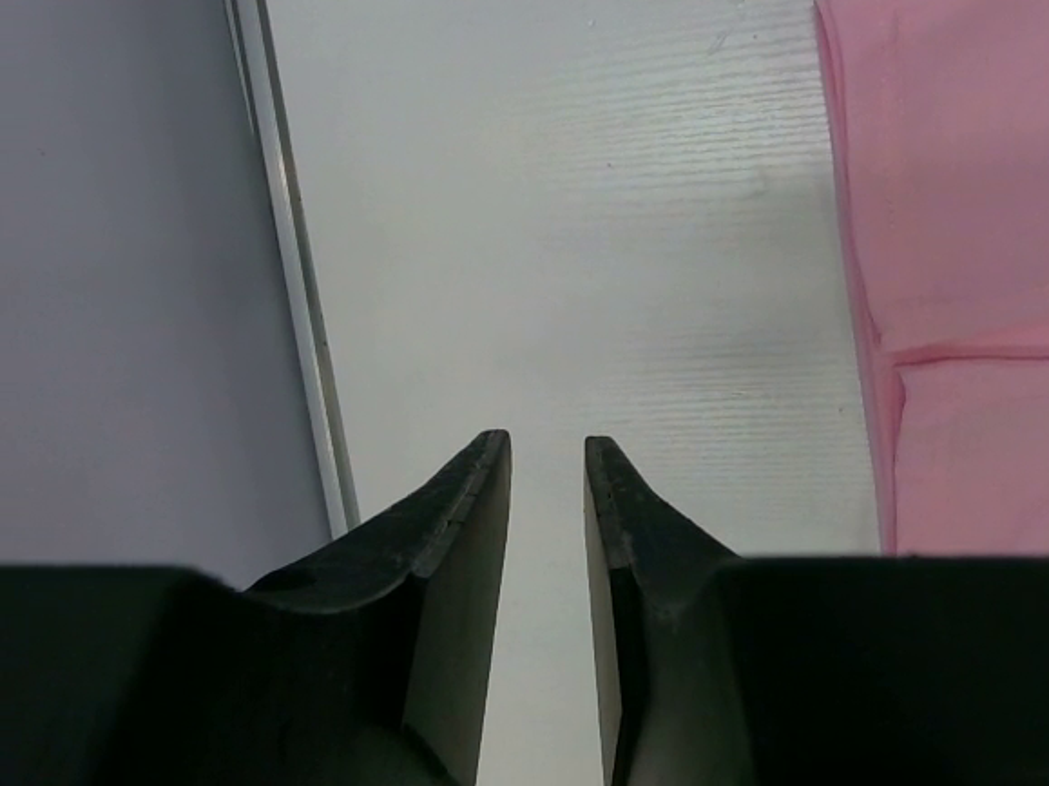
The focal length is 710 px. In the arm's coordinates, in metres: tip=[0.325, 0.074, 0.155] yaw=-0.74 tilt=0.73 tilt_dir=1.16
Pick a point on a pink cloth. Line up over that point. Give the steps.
Pink cloth: pixel (991, 58)
Going straight down, the gripper lands at: (656, 341)
Gap right in the picture ≈ 0.106 m
Gap up in the picture ≈ 0.099 m
Picture right, in the arm's axes = (cos(yaw), sin(yaw)) = (cos(-0.74), sin(-0.74)) = (0.738, -0.674)
Picture up, in the arm's axes = (-sin(yaw), cos(yaw)) = (0.674, 0.738)
Move = gap right × picture right + gap up × picture up = 0.106 × (0.738, -0.674) + 0.099 × (0.674, 0.738) = (0.145, 0.002) m
Target = tip + move = (0.325, 0.074) + (0.145, 0.002) = (0.470, 0.076) m
Distance to move = √(0.145² + 0.002²) = 0.145 m
Lined up to begin with (within 0.02 m)? 0.145 ≥ 0.02, so no
